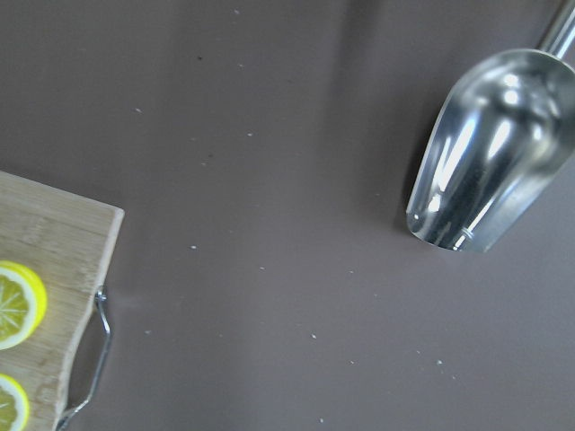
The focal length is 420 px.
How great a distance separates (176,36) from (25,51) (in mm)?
112

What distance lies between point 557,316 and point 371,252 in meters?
0.159

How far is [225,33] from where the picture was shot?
1.019 ft

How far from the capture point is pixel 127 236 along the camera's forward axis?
31.7cm

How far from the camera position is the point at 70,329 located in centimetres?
30.4

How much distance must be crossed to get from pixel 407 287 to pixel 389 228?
0.161 feet

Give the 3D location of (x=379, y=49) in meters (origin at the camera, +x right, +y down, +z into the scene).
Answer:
(0.069, -0.125, 0.315)

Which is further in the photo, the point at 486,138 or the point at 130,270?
the point at 130,270

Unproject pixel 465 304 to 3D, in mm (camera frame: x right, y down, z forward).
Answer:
(140, 72, 328)

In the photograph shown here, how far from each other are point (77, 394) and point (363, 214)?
0.861 ft

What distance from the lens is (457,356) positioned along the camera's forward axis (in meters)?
0.331

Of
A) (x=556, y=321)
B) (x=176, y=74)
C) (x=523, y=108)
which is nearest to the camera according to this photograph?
(x=523, y=108)

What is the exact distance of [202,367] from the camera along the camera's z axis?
0.325m

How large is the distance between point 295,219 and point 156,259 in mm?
111

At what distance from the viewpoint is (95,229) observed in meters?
0.301

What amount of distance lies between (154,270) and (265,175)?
113 mm

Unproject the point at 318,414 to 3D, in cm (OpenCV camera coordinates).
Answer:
(2.4, 15.9, 33.0)

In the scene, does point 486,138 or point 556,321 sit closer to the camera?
point 486,138

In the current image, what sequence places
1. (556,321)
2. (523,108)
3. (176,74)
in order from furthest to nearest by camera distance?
(556,321)
(176,74)
(523,108)

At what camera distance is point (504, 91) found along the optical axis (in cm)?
28.6

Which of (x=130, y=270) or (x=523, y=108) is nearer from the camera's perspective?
(x=523, y=108)

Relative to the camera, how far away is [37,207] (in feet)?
0.979

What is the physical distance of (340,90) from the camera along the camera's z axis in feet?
1.035
